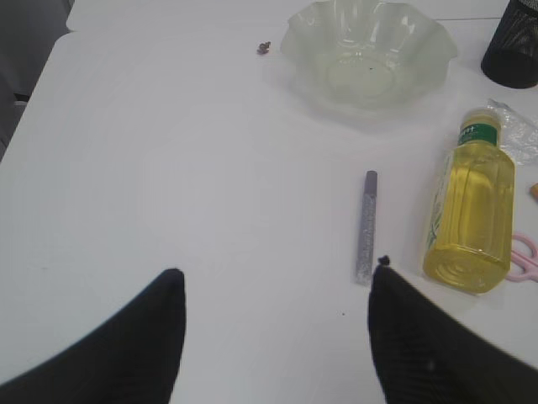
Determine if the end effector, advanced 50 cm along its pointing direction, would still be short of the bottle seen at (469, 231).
No

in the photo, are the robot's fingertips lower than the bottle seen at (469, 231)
Yes.

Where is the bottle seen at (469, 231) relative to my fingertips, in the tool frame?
The hand-frame displacement from the fingertips to the bottle seen at (469, 231) is 16.1 cm to the right, 8.0 cm down and 21.0 cm forward.

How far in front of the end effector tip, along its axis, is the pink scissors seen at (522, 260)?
23.6 cm along the approach axis.

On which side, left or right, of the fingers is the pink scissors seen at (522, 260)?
That's right.

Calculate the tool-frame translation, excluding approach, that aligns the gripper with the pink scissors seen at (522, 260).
It's 22.8 cm to the right and 12.3 cm down in the gripper's frame.

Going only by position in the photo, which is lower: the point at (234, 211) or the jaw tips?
The jaw tips are lower in the photo.

